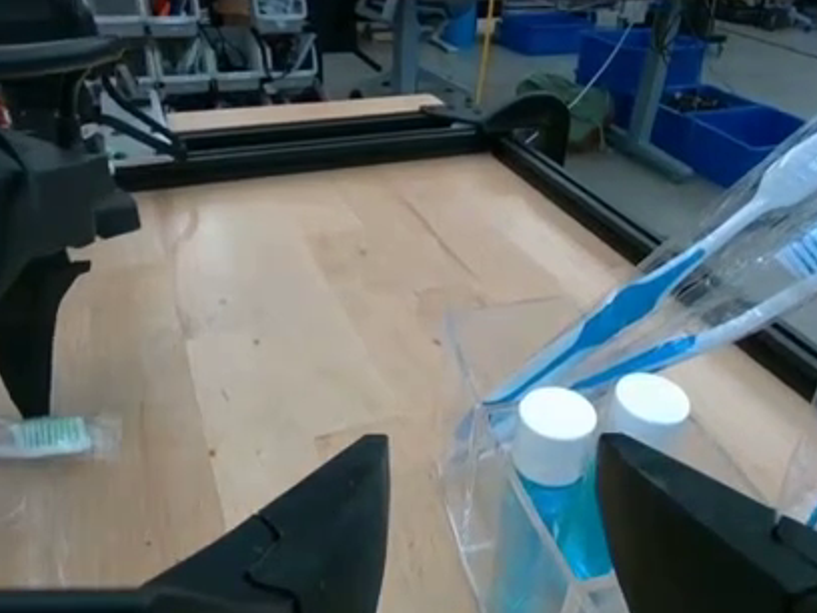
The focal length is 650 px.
distance from fingertips to the toothbrush at pixel [811, 163]:
5.6 inches
forward distance from the jaw tips along the gripper's pointing direction to the white cap at pixel [553, 443]:
2.6 inches
the white cap at pixel [553, 443] side relative to gripper (left/right):
right
